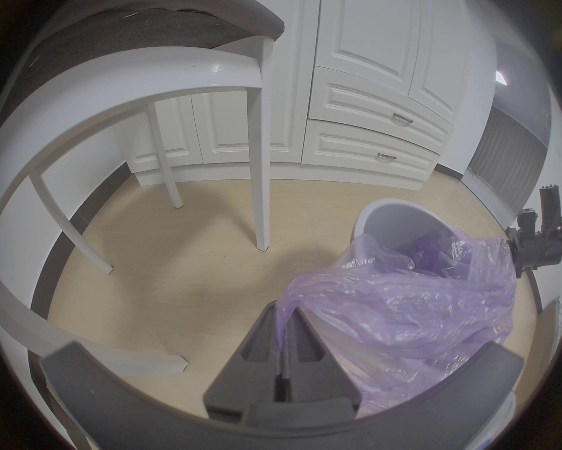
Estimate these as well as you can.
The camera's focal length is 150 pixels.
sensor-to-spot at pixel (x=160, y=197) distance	0.536 meters.
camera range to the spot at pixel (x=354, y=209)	0.546 meters.
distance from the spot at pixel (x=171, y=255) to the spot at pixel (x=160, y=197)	0.336 meters.
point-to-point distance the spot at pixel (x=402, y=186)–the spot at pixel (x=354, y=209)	0.460 meters.
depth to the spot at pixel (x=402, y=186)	0.702 meters.
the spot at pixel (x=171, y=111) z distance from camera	0.383 meters.
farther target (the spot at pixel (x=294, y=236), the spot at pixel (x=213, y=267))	The spot at pixel (x=294, y=236).
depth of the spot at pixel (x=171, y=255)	0.364 meters.
